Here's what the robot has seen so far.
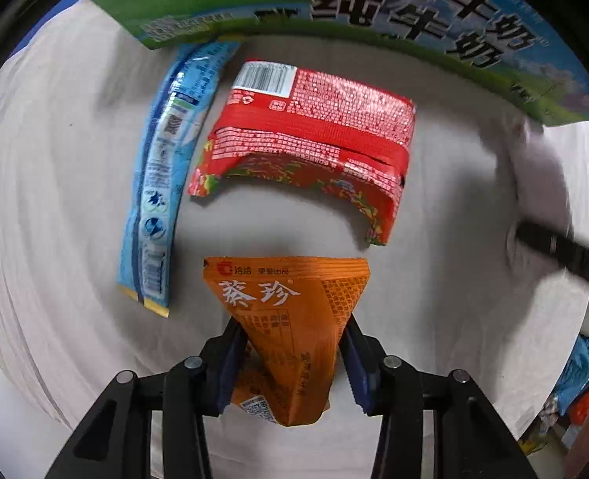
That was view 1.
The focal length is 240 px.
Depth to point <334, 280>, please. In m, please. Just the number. 0.095
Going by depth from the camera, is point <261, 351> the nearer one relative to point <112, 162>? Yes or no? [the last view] Yes.
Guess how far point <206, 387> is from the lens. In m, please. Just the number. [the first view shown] 0.063
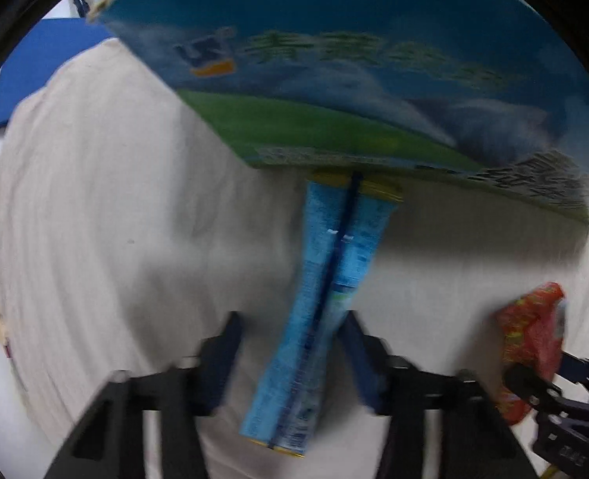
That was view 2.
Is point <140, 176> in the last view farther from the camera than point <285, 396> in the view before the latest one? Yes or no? Yes.
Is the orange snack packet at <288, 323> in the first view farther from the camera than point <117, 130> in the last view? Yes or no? No.
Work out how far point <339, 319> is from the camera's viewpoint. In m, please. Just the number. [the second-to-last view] 0.087
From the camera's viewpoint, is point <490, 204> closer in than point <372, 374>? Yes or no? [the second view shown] No.
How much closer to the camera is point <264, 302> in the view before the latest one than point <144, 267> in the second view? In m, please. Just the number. 0.059
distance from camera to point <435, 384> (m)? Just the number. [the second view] 0.063
